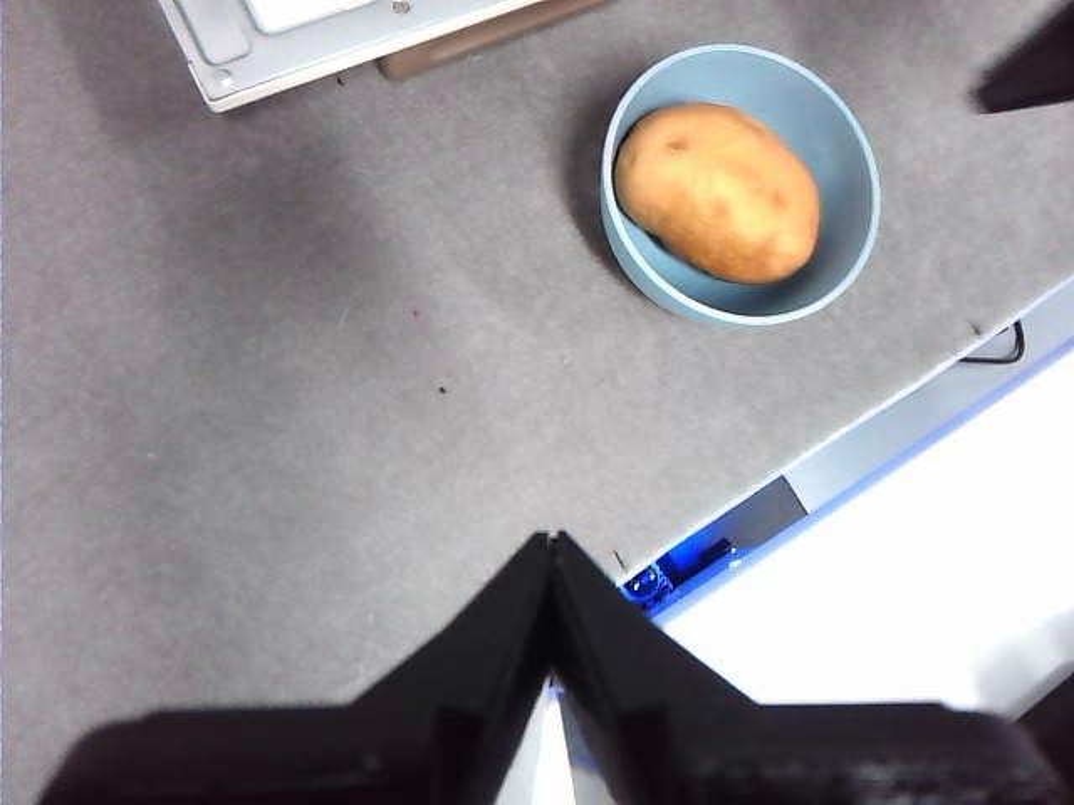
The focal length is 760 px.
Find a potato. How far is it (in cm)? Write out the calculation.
Location: (707, 176)
Endpoints: (626, 137), (814, 242)
Span in pixels = sqrt((814 - 626)^2 + (242 - 137)^2) = 215 px
Actual span ≈ 8.9 cm
Distance from the camera = focal length * actual span / span in pixels = 760 * 8.9 / 215 = 31.5 cm
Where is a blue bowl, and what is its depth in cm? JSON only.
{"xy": [750, 79], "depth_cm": 33.4}
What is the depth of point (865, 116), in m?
0.40
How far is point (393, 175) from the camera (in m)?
0.34
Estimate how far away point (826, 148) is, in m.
0.34
